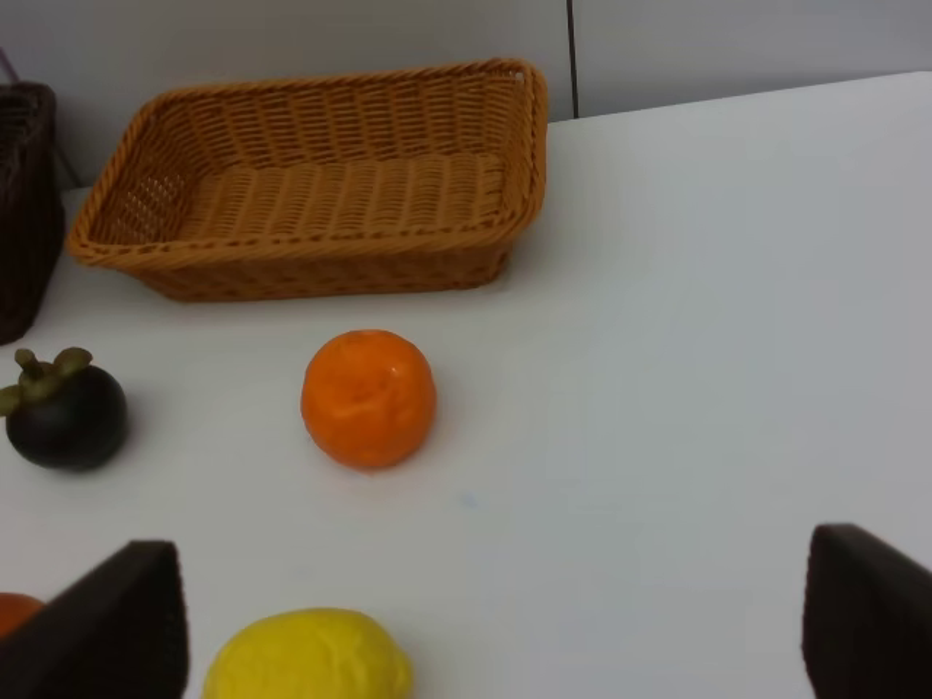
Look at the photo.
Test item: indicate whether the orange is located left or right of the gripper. Left.
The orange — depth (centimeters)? 44.5 cm.
